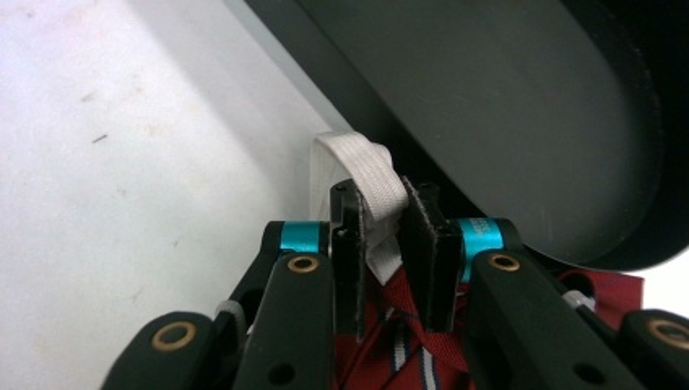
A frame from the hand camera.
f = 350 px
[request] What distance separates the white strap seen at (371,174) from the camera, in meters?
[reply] About 0.091m.
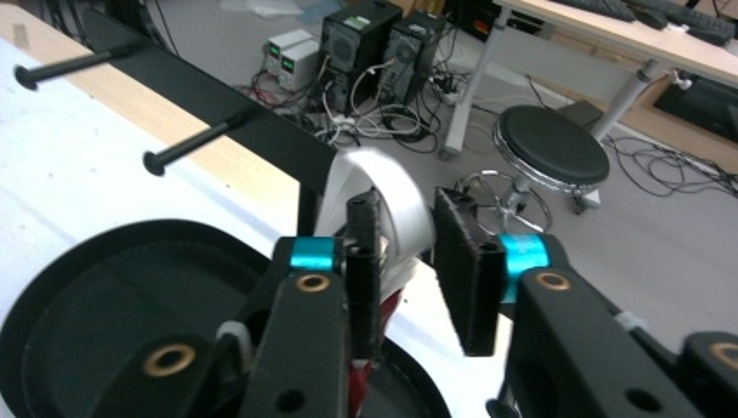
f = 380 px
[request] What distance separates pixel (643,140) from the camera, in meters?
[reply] About 2.158m.
